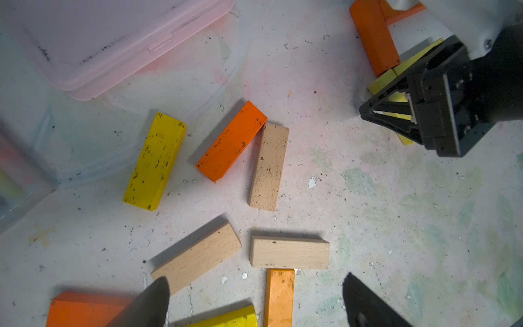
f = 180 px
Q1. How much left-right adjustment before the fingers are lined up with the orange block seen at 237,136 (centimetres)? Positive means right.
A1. -2.0

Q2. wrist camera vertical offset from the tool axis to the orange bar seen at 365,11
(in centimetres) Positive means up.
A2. 15.3

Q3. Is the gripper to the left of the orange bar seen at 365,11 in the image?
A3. Yes

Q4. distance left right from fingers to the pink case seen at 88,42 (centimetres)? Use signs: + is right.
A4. -14.6

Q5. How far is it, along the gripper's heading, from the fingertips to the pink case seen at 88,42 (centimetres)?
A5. 13.0

